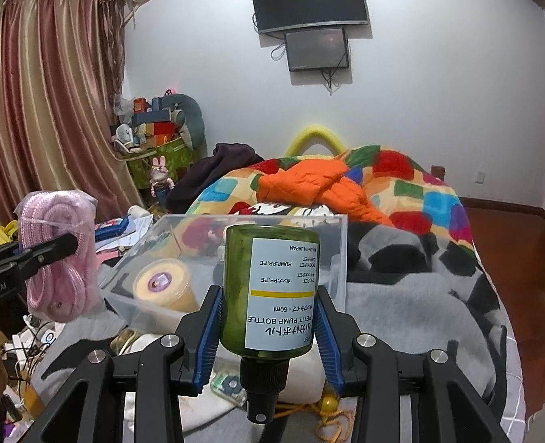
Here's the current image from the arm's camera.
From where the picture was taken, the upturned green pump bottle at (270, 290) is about 8.6 centimeters away.
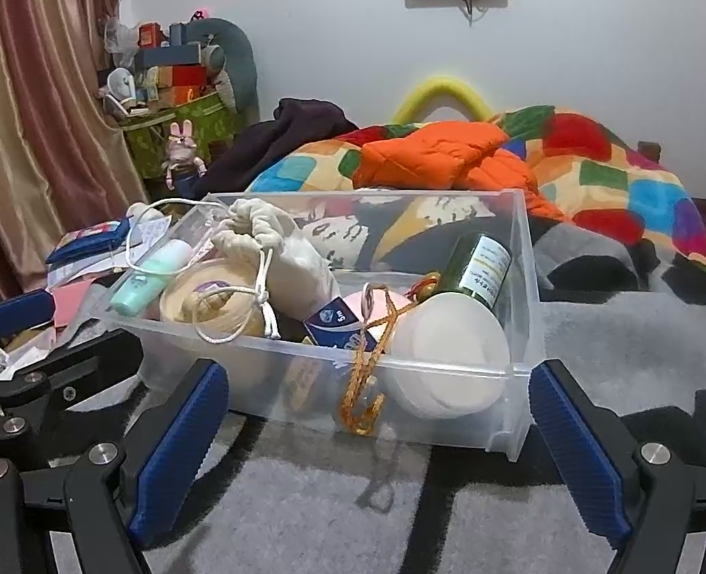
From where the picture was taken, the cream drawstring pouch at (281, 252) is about 24.1 centimeters away.
